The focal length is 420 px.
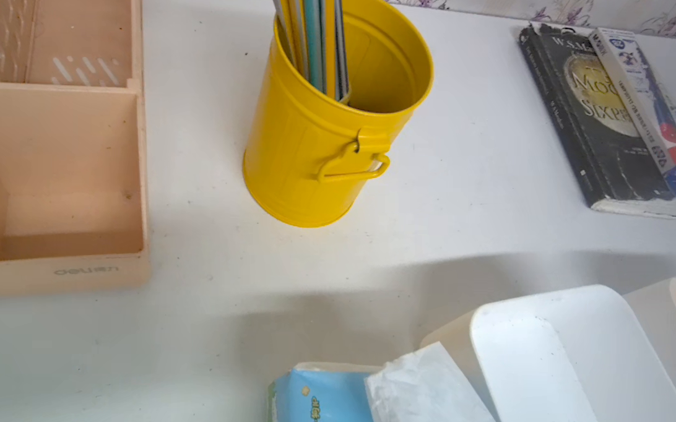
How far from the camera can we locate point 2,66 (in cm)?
23.1

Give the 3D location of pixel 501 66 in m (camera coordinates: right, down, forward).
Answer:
(0.171, -0.145, 0.485)

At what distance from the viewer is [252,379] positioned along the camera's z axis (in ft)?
0.78

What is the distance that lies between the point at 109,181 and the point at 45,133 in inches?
1.97

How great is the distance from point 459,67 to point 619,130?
0.557 ft

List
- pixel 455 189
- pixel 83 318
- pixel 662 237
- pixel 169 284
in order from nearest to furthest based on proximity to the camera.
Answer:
pixel 83 318
pixel 169 284
pixel 455 189
pixel 662 237

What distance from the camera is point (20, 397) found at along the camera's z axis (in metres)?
0.19

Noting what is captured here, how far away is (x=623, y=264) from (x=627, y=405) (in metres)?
0.14

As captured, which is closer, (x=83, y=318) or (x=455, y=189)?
(x=83, y=318)

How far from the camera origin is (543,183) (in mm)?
415

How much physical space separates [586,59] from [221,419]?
519 millimetres

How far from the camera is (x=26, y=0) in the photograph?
0.28 metres

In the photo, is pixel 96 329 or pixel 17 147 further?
pixel 96 329

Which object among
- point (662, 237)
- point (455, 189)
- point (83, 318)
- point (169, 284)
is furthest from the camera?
point (662, 237)

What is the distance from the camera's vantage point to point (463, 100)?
1.426ft

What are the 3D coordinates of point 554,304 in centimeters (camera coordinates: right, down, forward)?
(13.9, 5.8, 29.5)

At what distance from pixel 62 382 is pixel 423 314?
0.23 meters

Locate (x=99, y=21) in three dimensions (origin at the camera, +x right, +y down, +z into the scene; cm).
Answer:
(-19.7, -14.5, 32.3)

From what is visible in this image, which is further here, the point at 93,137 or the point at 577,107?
the point at 577,107

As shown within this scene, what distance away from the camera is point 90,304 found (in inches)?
8.85

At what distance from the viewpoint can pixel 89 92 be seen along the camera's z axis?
18.3 cm

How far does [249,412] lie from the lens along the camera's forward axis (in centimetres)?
23.0

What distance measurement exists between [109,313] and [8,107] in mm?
115
